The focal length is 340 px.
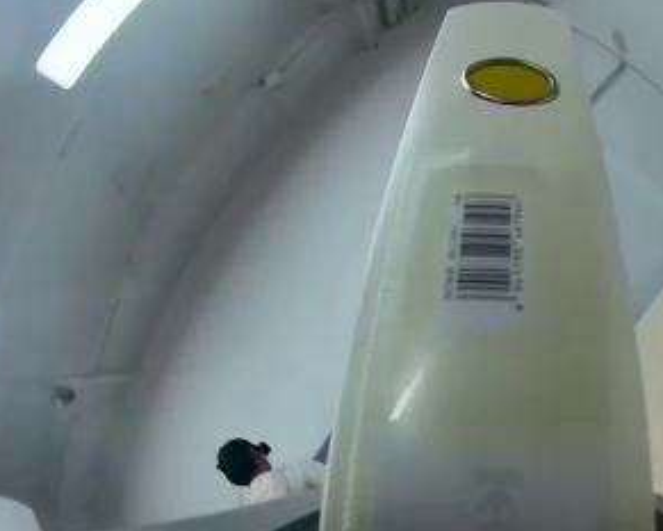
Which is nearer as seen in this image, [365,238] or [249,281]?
[365,238]

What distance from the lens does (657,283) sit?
1369mm

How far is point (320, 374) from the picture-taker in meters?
2.11

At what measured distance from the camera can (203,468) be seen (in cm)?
241.6

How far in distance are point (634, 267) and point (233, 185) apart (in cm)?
273.1

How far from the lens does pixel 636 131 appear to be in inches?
60.52

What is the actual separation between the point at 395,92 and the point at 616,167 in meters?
1.53

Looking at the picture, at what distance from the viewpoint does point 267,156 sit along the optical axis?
2.59 m

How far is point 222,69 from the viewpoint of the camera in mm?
2165

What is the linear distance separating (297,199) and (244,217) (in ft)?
1.37

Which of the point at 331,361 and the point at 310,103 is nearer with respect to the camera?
the point at 331,361

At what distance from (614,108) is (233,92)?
7.904 feet

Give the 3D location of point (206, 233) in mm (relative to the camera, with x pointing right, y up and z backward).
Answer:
(-912, 235, -2713)

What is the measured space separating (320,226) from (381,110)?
85.8 cm

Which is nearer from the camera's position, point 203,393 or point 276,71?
point 276,71

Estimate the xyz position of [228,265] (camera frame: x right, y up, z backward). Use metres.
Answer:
(-0.704, 0.007, -2.560)

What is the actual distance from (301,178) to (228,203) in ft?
1.96

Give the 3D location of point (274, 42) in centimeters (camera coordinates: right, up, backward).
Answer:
(-45.6, 140.9, -222.3)

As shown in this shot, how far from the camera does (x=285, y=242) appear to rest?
237.7cm

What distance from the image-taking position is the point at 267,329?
2330 millimetres

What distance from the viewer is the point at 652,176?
1.46 m
